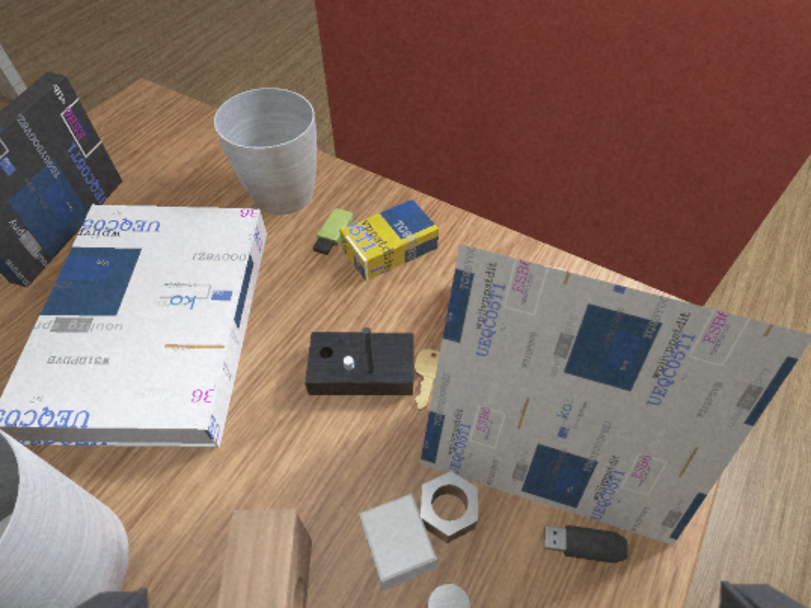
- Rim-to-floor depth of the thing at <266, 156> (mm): 69
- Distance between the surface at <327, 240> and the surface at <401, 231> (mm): 60
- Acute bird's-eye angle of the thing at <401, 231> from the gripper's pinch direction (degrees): 32
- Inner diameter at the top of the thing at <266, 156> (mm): 70
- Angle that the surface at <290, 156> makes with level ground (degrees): 87
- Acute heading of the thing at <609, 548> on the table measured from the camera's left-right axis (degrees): 9
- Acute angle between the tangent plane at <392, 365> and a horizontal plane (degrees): 0
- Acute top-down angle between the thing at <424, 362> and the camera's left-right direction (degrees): 75
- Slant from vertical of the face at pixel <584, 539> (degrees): 89
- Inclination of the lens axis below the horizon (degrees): 53
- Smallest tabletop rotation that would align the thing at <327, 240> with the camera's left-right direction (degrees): 69
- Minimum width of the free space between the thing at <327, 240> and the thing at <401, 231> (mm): 5
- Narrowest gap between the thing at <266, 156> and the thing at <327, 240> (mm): 24
